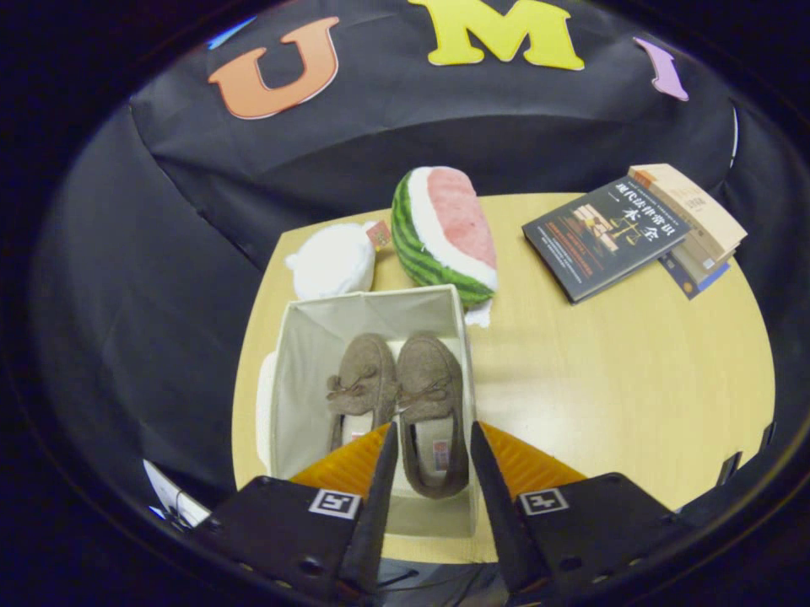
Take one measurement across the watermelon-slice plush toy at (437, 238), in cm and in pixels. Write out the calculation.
Real span: about 13.6 cm
Opposite edges: (395, 249), (488, 225)
Span in the image = sqrt((488 - 395)^2 + (249 - 225)^2) = 96 px
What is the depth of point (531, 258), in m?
0.46
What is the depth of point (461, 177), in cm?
42.9
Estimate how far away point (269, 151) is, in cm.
44.1
